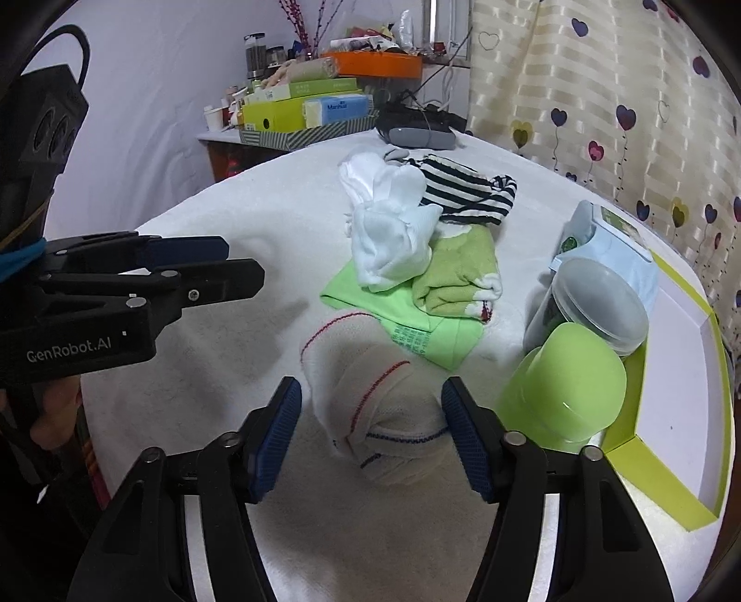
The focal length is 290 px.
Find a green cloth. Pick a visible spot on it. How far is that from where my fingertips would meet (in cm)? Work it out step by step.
Where the fingertips would meet: at (371, 389), depth ≈ 12.9 cm
Green cloth: at (438, 339), depth ≈ 17.2 cm
Ahead = object depth - fingertip depth = 17.2 - 12.9 = 4.3 cm
Right of the fingertips ≈ 4.2 cm
Down from the fingertips ≈ -1.8 cm
Total distance = √(ahead² + right² + down²) = √(4.3² + 4.2² + (-1.8)²) = 6.3 cm
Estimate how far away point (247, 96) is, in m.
0.481
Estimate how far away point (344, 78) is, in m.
0.524
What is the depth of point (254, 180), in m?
0.349
